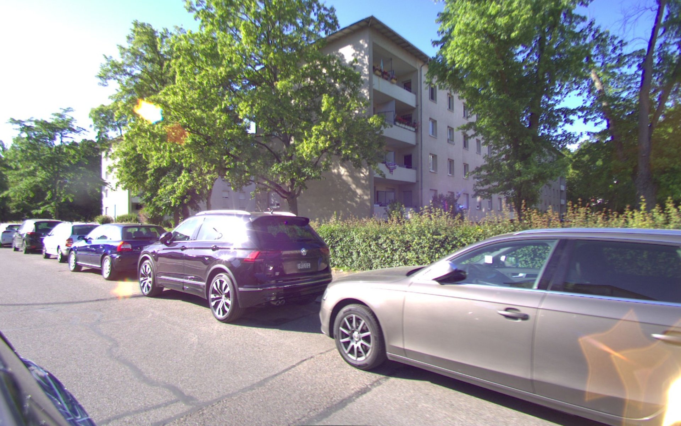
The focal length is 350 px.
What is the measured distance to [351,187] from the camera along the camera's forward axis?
74.3ft

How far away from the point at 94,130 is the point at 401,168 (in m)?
35.6

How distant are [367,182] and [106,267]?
1541cm

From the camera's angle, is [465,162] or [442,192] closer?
[442,192]

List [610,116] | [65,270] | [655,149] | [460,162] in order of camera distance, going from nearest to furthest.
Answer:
[65,270]
[655,149]
[610,116]
[460,162]

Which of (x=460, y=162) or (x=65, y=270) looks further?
(x=460, y=162)

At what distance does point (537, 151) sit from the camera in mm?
16395

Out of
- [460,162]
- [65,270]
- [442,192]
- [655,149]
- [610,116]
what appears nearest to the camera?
[65,270]

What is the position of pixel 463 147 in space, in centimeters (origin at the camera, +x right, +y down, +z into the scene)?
(1187, -578, 3269)

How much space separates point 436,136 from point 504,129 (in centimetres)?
1282

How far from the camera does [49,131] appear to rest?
127 feet

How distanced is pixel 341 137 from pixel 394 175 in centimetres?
1082

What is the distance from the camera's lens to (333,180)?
23630 millimetres

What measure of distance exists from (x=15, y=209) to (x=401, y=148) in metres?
70.9

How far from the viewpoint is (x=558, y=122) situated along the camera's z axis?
53.2ft

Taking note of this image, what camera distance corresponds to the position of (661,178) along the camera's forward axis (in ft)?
50.2

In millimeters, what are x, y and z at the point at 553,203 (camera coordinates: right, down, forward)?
(4168, -157, 6771)

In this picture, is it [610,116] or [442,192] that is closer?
[610,116]

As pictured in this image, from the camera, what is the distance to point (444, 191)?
2962 cm

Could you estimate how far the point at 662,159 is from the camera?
15.4 meters

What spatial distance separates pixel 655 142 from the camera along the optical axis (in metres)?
16.2

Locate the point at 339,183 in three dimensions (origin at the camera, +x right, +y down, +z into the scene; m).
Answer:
(0.28, -1.83, 23.30)

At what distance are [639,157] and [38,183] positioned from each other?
4786 cm
